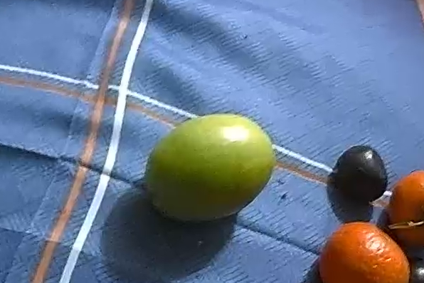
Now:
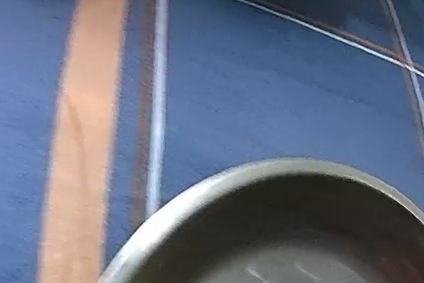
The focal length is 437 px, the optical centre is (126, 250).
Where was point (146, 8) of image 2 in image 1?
out of view
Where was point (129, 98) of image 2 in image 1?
out of view
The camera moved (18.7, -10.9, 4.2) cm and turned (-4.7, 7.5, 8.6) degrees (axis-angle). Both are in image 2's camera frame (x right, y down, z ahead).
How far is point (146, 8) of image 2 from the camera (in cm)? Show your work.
Same point in image 1: out of view, so can't triangulate
Estimated depth ≈ 21.6 cm
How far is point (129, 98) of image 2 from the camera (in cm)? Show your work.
Same point in image 1: out of view, so can't triangulate
Estimated depth ≈ 19.9 cm
